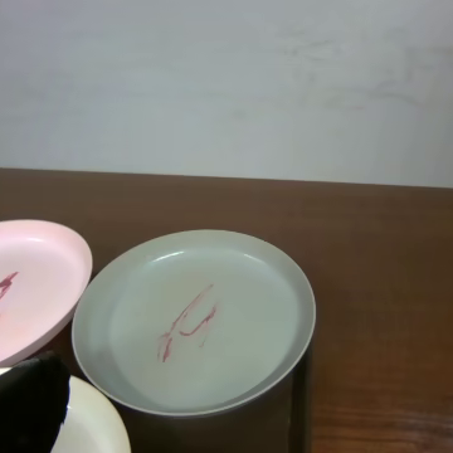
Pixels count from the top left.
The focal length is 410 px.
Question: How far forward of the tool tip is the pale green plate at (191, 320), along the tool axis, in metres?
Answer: 0.201m

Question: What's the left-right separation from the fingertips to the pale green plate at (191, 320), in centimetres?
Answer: Left: 5.8cm

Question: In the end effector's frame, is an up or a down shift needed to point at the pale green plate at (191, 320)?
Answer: Down

